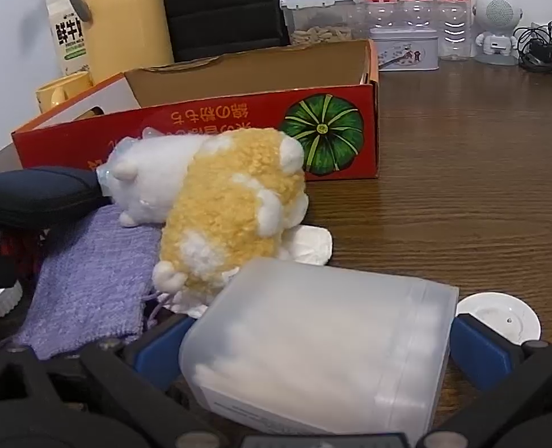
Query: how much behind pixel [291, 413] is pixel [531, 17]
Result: 490 mm
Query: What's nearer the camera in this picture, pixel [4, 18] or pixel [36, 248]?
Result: pixel [36, 248]
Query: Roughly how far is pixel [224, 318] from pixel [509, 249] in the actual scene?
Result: 163 mm
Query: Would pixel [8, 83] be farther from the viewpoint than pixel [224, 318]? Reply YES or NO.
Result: YES
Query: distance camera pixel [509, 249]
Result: 205 mm
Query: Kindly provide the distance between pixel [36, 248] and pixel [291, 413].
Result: 220 mm
